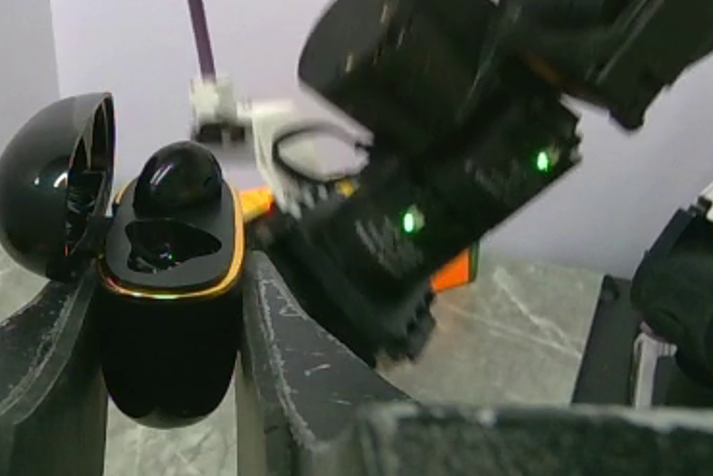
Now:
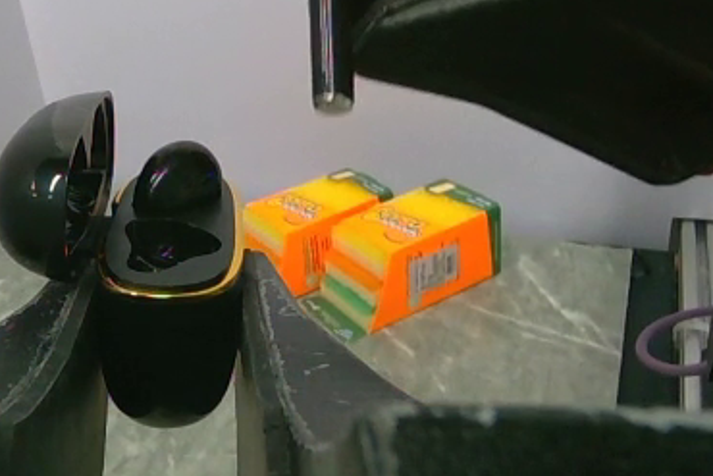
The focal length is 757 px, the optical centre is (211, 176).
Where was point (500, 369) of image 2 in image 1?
[464, 357]
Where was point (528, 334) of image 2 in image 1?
[496, 333]
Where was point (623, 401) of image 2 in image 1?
[584, 395]
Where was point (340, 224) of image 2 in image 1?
hidden
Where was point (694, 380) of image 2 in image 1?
[648, 384]
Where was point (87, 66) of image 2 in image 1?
[104, 60]
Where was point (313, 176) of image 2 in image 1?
hidden
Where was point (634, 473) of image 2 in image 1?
on the gripper
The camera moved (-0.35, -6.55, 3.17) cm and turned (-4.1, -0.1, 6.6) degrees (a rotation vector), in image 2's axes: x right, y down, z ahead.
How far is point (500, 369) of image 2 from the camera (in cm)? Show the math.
Same point in image 1: (464, 357)
Lens distortion: small
Without the rotation = (464, 357) rotated by (4.1, 0.1, -6.6) degrees = (478, 271)
Parallax in y = 271 - 369 = -98 px
Pixels from centre = 271 - 176 = 95 px
Depth = (focal length * move down - pixels from centre * move ahead) / parallax = (757 * (-6.55) - 95 * 3.17) / (-98) = (-4958.35 - 301.15) / (-98) = -5259.5 / (-98) = 53.7 cm
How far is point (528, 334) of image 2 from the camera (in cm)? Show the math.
Same point in image 1: (496, 333)
Lens distortion: small
Without the rotation = (496, 333) rotated by (4.1, 0.1, -6.6) degrees = (507, 244)
Parallax in y = 244 - 334 = -90 px
Pixels from centre = 244 - 176 = 68 px
Depth = (focal length * move down - pixels from centre * move ahead) / parallax = (757 * (-6.55) - 68 * 3.17) / (-90) = (-4958.35 - 215.56) / (-90) = -5173.91 / (-90) = 57.5 cm
